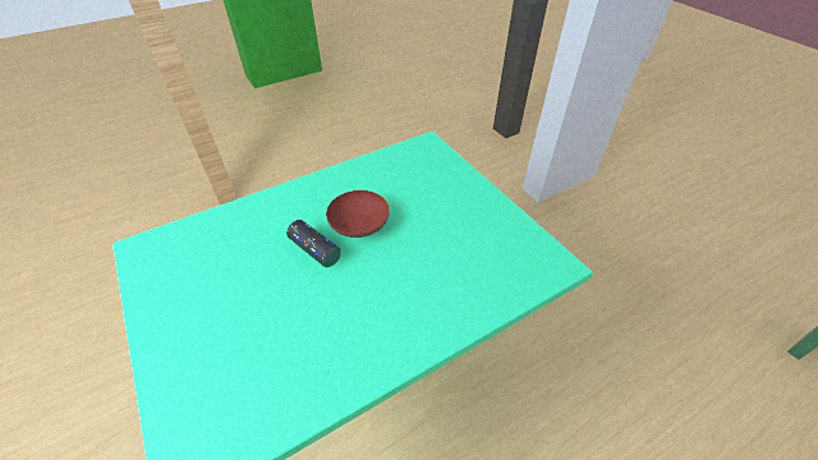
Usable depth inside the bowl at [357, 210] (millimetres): 42 mm
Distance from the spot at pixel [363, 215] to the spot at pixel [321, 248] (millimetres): 176 mm
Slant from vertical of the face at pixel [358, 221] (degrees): 90 deg
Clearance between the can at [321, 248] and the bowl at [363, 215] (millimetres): 28 mm
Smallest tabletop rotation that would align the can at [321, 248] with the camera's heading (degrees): 48 deg
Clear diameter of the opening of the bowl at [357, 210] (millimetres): 146 mm
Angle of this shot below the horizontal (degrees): 47 deg
